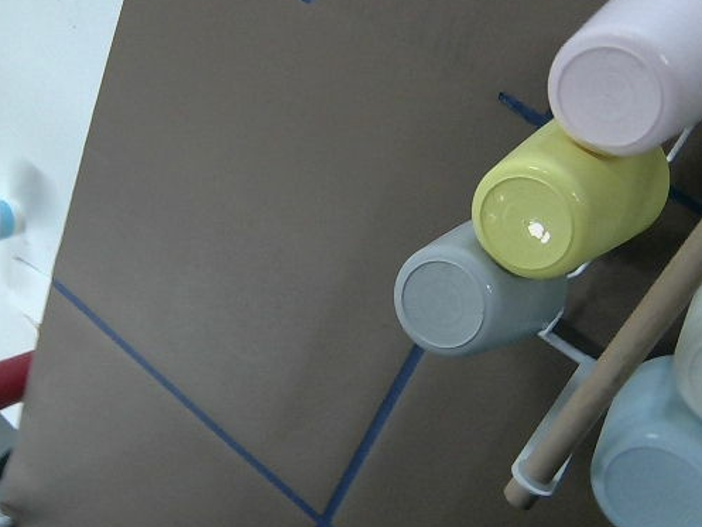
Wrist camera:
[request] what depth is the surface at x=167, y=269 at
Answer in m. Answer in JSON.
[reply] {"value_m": 0.703}
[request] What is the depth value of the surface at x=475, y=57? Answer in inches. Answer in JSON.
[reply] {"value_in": 17.5}
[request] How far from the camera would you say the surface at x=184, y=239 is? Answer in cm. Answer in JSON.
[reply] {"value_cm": 67.3}
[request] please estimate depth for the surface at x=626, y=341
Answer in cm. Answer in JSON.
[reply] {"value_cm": 27.5}
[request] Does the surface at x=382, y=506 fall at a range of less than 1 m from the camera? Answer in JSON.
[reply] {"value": true}
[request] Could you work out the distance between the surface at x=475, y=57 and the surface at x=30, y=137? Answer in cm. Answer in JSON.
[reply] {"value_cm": 73.9}
